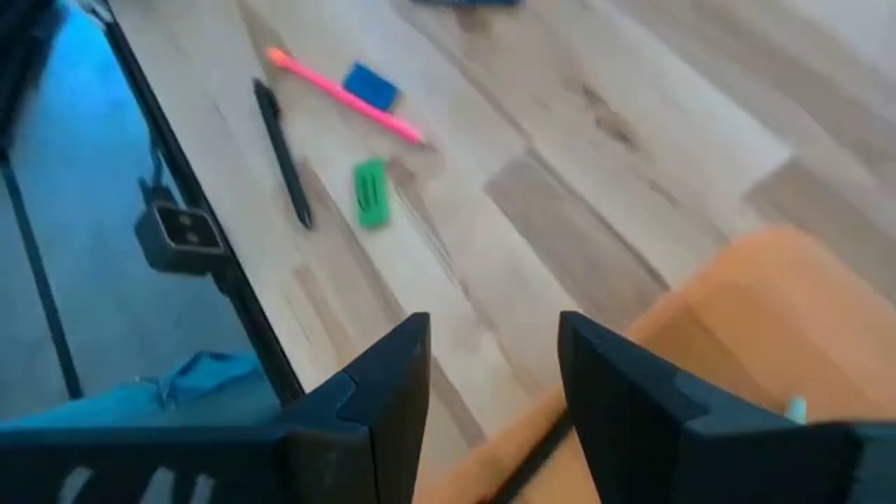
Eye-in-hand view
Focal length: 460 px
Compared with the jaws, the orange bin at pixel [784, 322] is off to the right.
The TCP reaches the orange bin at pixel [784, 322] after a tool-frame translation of 14.7 cm right, 5.2 cm down and 9.5 cm forward.
